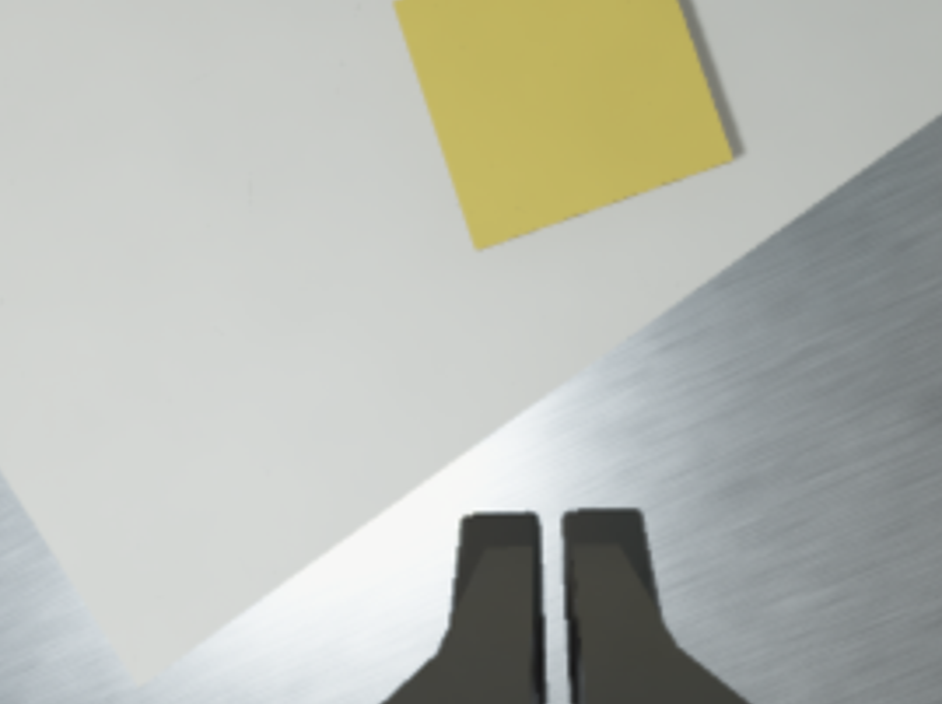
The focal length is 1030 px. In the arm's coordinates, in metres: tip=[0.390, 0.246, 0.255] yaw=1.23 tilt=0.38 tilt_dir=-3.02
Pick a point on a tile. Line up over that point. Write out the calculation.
Tile: pixel (562, 78)
Where the gripper would land: (676, 330)
Offset right in the image ≈ -0.038 m
Offset up in the image ≈ 0.095 m
Image right, in the arm's axes = (cos(yaw), sin(yaw)) = (cos(1.23), sin(1.23)) = (0.334, 0.942)
Image up, in the arm's axes = (-sin(yaw), cos(yaw)) = (-0.942, 0.334)
Move = offset right × image right + offset up × image up = -0.038 × (0.334, 0.942) + 0.095 × (-0.942, 0.334) = (-0.102, -0.004) m
Goal = tip + move = (0.390, 0.246) + (-0.102, -0.004) = (0.288, 0.242) m
Length of the move = √((-0.102)² + (-0.004)²) = 0.102 m
Lined up already (within 0.02 m)? 0.102 ≥ 0.02, so no
